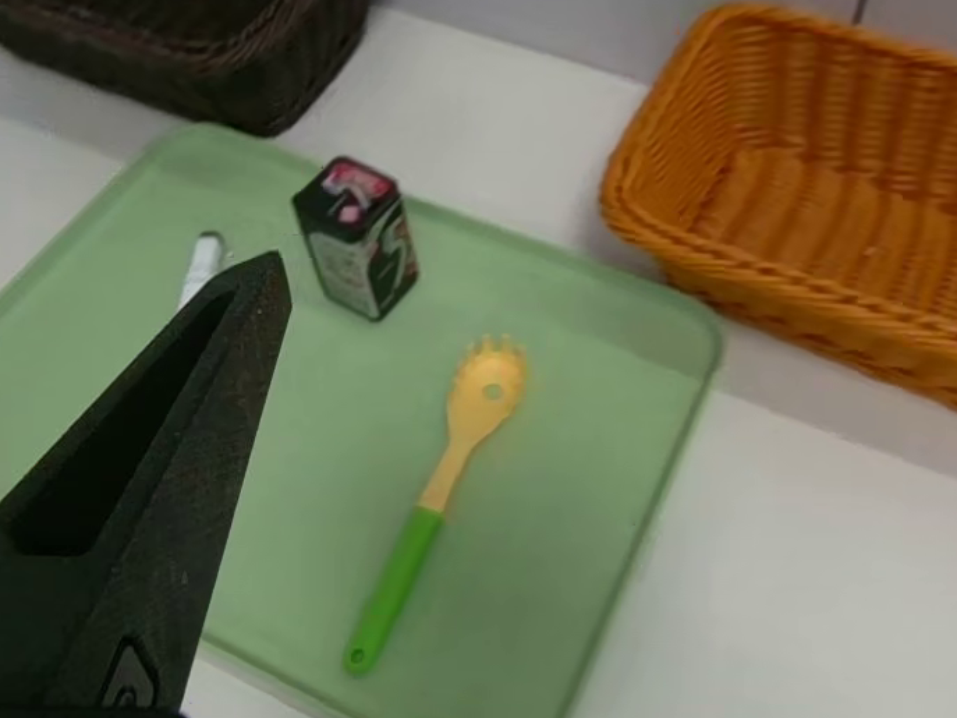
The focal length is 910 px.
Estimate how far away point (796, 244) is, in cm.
51.8
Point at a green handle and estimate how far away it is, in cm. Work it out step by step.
Pixel: (407, 559)
Edge pixels: (353, 672), (429, 511)
Size in pixels = √((429 - 353)² + (672 - 511)²) = 178 px
True size ≈ 7.6 cm
Distance from the camera = focal length · true size / size in pixels = 910 · 7.6 / 178 = 38.9 cm
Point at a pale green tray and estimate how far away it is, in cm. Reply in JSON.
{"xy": [463, 701], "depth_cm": 38.2}
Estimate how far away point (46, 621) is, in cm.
6.6
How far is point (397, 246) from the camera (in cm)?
46.8
